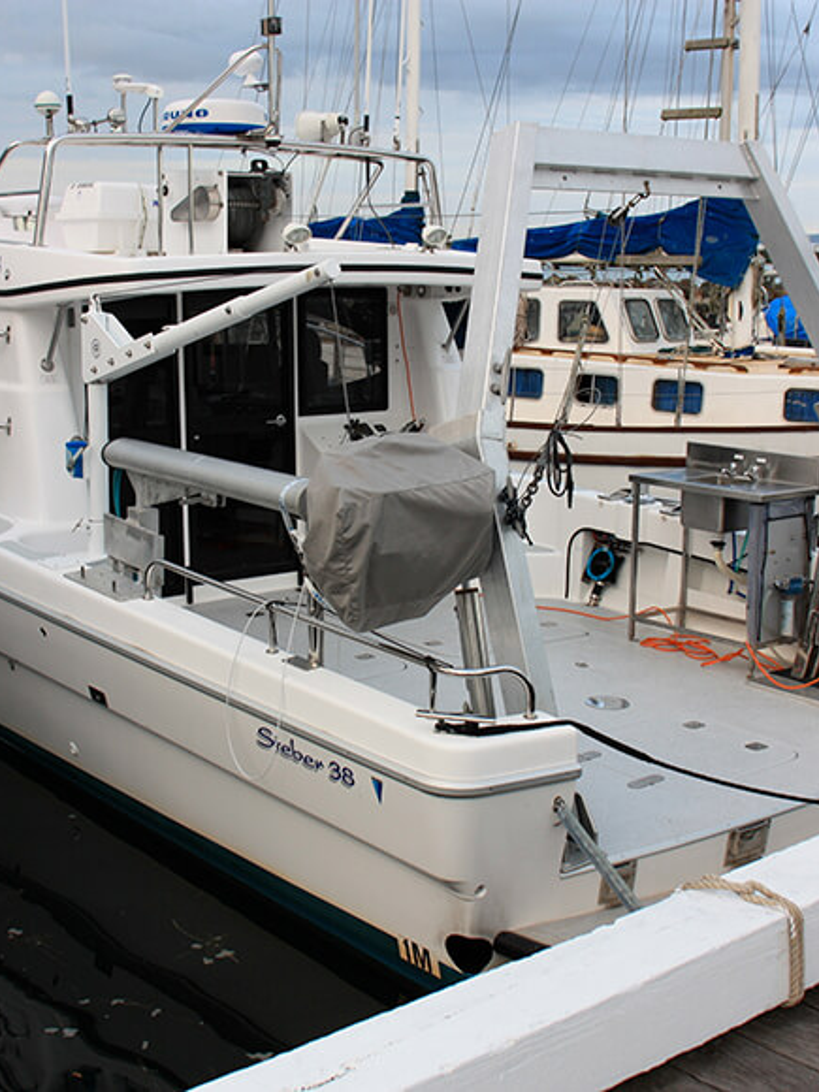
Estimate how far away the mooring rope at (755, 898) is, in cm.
252.0
